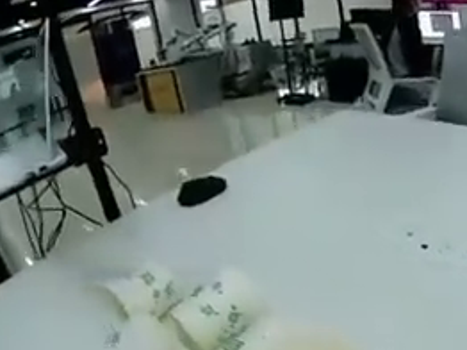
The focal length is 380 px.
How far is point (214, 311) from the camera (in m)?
0.361
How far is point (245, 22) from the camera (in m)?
5.307
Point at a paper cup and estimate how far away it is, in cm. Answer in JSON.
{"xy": [227, 306], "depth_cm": 36.6}
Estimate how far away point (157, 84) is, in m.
4.996
